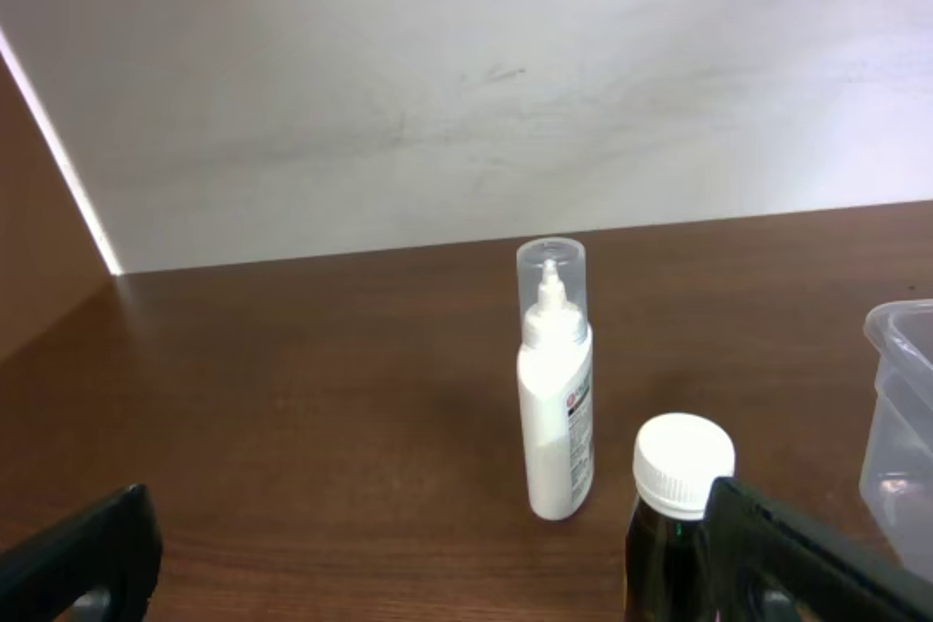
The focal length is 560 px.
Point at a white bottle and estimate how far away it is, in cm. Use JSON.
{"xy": [555, 353], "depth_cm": 24.5}
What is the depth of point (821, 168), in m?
0.553
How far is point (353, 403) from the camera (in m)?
0.416
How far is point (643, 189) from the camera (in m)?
0.591
